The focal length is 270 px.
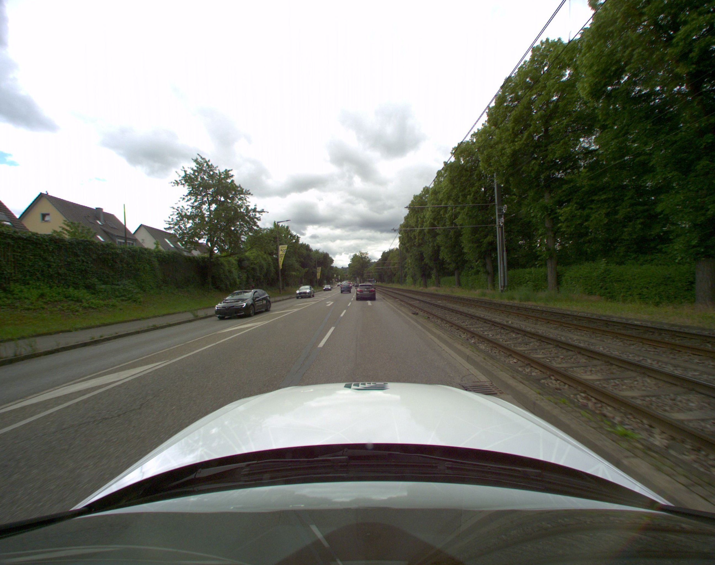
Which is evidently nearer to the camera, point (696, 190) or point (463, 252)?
point (696, 190)

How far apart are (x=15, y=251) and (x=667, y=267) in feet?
94.4

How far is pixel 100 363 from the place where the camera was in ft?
19.2

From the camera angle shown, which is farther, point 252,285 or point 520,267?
point 252,285

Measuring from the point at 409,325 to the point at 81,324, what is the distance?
43.3 ft

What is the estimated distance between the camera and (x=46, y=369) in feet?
18.1

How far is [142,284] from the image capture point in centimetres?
1821

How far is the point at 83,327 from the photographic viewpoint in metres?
10.7

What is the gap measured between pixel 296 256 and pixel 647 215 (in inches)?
1880

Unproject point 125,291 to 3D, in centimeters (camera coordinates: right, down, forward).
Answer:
(-1428, 62, 1608)

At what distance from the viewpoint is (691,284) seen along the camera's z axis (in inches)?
413

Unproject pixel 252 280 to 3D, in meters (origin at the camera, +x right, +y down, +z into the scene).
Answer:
(-13.12, -0.07, 31.89)

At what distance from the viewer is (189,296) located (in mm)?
21315

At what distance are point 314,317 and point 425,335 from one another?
5.98m

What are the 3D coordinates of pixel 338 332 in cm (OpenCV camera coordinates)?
(-75, 158, 831)

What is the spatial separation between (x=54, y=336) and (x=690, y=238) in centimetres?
2273

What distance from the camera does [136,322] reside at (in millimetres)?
12426

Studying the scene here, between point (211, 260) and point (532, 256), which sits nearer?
point (532, 256)

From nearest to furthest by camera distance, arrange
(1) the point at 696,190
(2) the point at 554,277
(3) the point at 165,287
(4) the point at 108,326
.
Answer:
(1) the point at 696,190 → (4) the point at 108,326 → (2) the point at 554,277 → (3) the point at 165,287

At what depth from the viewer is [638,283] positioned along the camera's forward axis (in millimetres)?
12333

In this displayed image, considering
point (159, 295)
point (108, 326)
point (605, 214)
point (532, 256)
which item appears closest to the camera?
point (108, 326)

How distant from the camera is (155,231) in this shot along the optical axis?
53.9 m

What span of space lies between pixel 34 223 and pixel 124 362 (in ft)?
153
